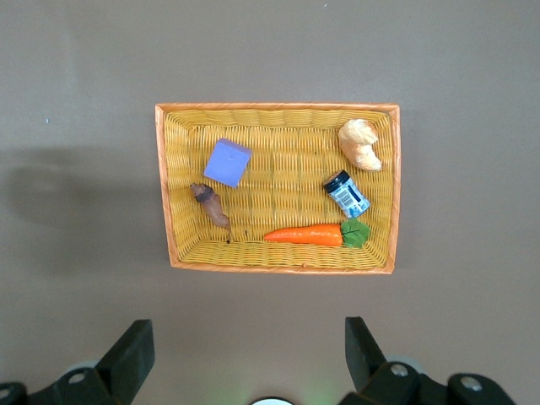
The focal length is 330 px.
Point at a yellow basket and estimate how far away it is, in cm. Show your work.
Location: (168, 182)
Endpoints: (162, 189), (400, 189)
Size in the image = 400 − 162 = 238 px
Physical size ≈ 39.4 cm
Depth = focal length × physical size / size in the image = 330 × 39.4 / 238 = 54.6 cm
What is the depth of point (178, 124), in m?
0.56
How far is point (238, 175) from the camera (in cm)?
54.6
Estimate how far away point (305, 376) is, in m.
0.67
